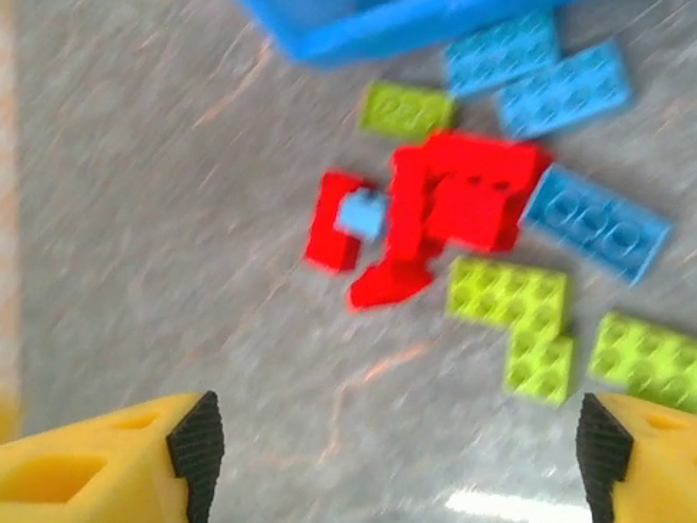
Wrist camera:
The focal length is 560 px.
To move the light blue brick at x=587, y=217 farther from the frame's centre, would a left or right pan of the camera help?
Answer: left
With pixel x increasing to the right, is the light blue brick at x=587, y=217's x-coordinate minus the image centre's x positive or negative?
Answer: positive
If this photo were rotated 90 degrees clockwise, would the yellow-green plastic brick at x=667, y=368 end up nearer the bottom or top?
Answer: bottom
